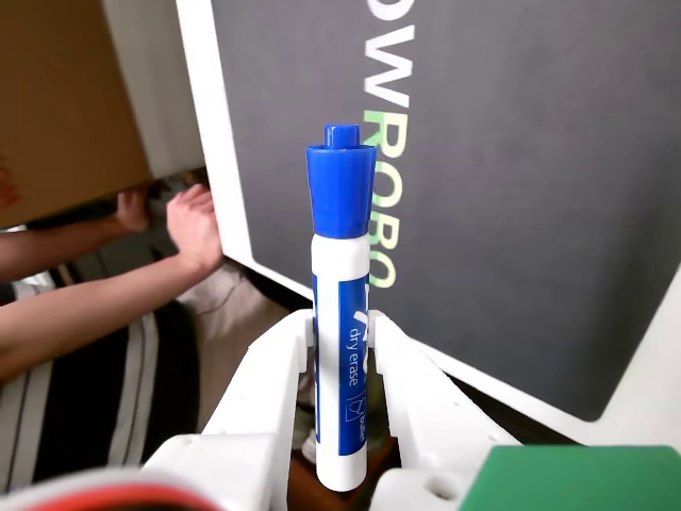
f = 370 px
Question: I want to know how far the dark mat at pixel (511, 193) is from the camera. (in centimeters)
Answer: ~24.4 cm.

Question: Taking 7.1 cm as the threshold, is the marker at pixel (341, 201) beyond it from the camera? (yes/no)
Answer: Yes.

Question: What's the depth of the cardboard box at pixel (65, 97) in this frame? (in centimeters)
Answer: ~60.4 cm.

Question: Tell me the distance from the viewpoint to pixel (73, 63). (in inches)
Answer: ~23.6 in.

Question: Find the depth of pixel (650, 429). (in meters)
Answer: ~0.243 m.

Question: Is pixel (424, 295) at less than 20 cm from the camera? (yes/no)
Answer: No.

